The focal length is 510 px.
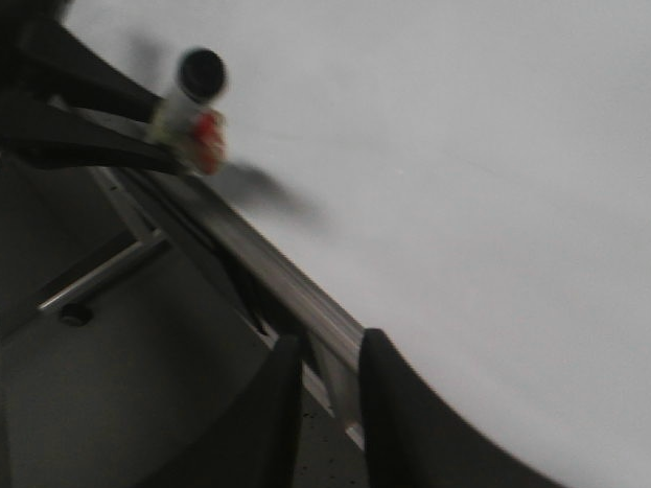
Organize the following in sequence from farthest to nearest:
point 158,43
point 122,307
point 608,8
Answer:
1. point 122,307
2. point 158,43
3. point 608,8

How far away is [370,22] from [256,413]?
196 mm

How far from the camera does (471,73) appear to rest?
199 millimetres

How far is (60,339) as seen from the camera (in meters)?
1.337

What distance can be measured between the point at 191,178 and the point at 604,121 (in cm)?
21.9

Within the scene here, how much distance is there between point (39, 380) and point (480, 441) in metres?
1.437

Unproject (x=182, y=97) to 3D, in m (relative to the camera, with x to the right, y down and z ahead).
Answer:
(-0.055, -0.057, 0.198)

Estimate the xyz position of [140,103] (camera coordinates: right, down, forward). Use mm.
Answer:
(-85, -64, 236)

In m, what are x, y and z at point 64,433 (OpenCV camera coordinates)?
(-0.594, 0.430, 1.193)

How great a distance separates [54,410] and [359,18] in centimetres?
128.9

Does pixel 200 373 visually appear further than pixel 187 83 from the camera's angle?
Yes

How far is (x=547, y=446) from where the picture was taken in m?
0.185

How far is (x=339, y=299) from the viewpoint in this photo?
0.778 ft

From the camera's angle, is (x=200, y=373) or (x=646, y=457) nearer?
(x=646, y=457)

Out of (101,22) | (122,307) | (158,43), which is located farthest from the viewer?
(122,307)

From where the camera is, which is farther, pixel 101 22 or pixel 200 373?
pixel 200 373

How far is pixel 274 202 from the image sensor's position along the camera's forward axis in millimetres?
265

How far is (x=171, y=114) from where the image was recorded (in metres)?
0.214

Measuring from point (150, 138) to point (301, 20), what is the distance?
0.308 ft

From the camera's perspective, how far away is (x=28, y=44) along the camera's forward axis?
0.213 m

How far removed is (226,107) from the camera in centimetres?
28.8

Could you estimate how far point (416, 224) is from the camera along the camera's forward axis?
0.706 feet

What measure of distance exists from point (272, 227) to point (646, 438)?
0.180 m
